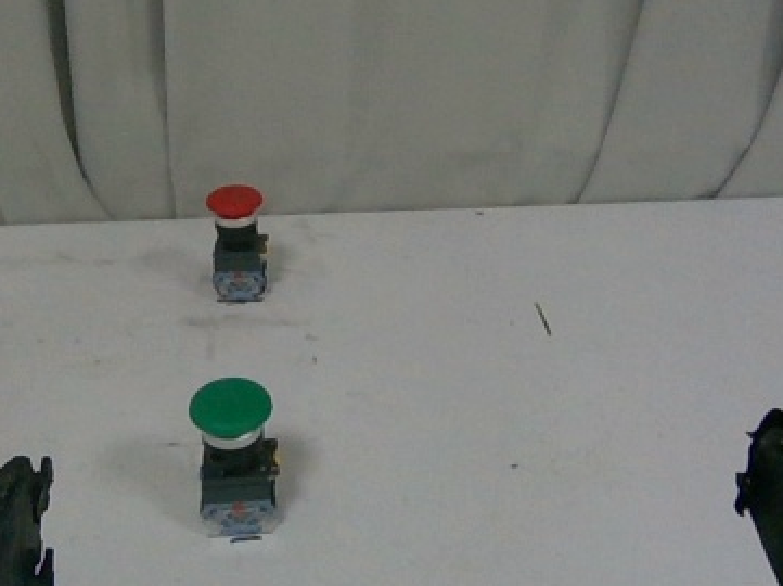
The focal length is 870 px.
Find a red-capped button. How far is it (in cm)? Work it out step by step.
Position in the image: (235, 200)
Opposite edges: (207, 201), (261, 201)
Apparent size = 261 - 207 = 54 px
Physical size ≈ 3.6 cm
Distance = focal length × physical size / apparent size = 870 × 3.6 / 54 = 58.0 cm
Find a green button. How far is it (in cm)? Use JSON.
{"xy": [230, 409], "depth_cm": 39.5}
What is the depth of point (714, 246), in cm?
65.6
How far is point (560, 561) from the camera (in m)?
0.413
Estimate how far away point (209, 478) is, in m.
0.403
